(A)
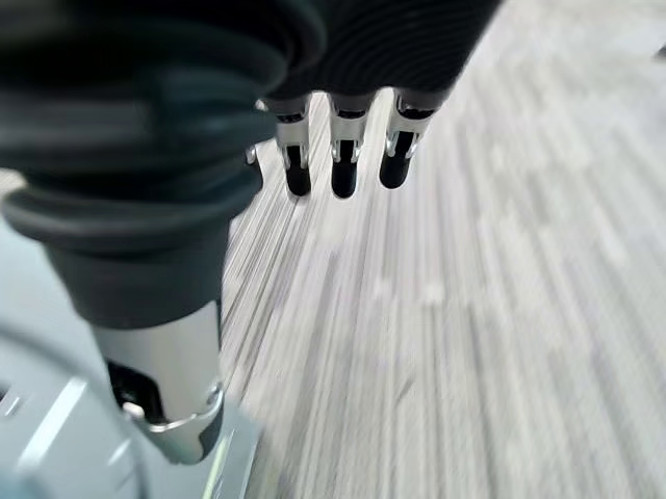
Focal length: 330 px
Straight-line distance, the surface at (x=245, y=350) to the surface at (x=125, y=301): 60.3 centimetres.
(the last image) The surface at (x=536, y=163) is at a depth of 82.4 centimetres.
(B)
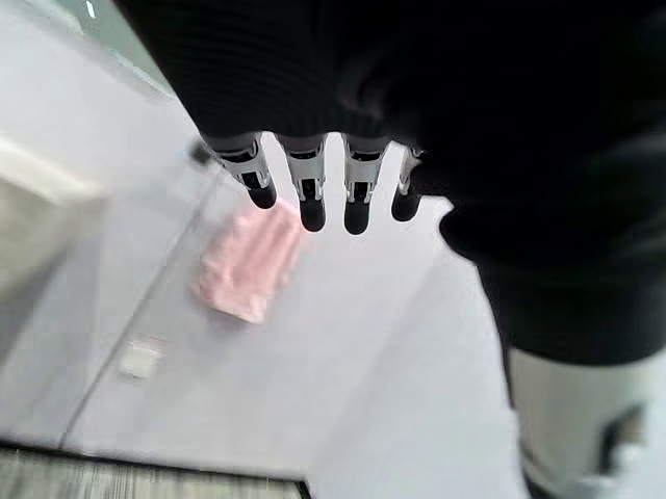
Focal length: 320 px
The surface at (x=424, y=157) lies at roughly 7.0 centimetres from the camera.
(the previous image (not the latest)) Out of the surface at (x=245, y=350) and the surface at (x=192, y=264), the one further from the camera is the surface at (x=245, y=350).
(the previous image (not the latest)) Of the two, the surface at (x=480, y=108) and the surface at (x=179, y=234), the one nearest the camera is the surface at (x=179, y=234).
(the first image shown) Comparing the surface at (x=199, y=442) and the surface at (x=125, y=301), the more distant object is the surface at (x=199, y=442).
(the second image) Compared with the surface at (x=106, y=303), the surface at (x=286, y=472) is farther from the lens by 31.1 centimetres.
